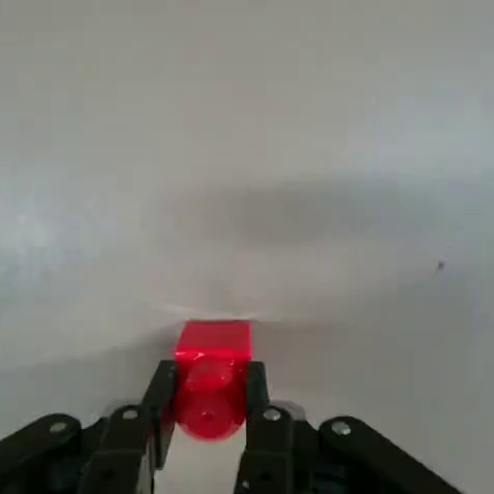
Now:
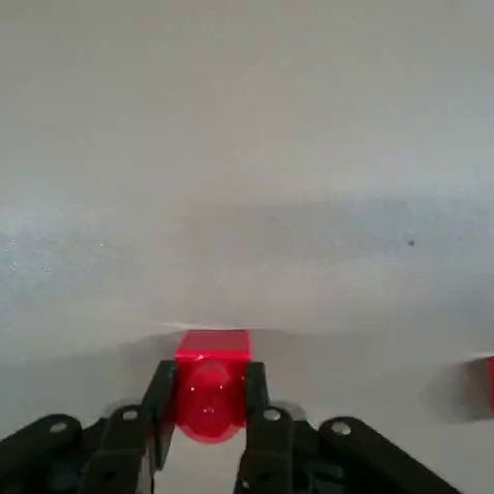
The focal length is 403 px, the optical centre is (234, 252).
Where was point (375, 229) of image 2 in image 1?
out of view
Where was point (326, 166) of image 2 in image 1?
out of view
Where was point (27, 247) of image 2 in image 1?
[293, 127]
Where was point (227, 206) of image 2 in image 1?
[486, 77]
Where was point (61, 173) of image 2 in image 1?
[324, 50]
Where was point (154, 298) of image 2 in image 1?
[417, 173]
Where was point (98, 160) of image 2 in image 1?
[360, 36]
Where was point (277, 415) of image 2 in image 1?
on the gripper
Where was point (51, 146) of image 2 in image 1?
[313, 23]
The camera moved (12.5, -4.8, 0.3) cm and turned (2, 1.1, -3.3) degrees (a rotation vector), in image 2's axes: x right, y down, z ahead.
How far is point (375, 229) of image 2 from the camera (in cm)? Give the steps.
In image 1: out of view, so can't triangulate
Estimated depth ≈ 19.8 cm
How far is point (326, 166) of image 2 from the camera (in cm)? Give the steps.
In image 1: out of view, so can't triangulate
Estimated depth ≈ 19.5 cm
